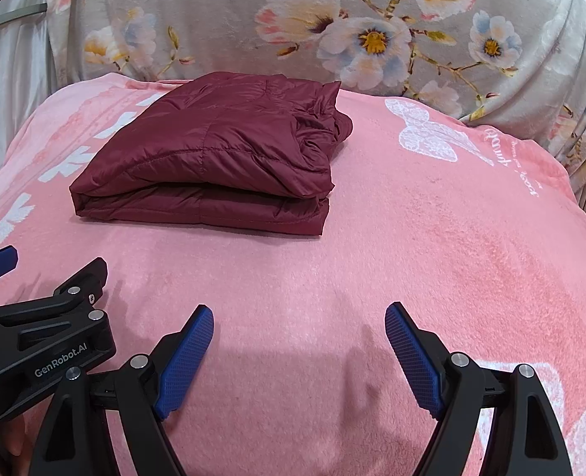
(1) What's the distance to the grey floral cover seen at (x=361, y=23) from the camera position? (in mm)
Solution: 394
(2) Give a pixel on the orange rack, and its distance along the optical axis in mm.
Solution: Not in frame.
(3) What's the z-distance of point (x=135, y=266) from the camera? (in mm)
Solution: 168
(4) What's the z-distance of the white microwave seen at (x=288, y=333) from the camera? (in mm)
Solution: Not in this picture.
(5) Is it point (x=200, y=293) or point (x=93, y=261) that's closer to the camera?
Solution: point (x=93, y=261)
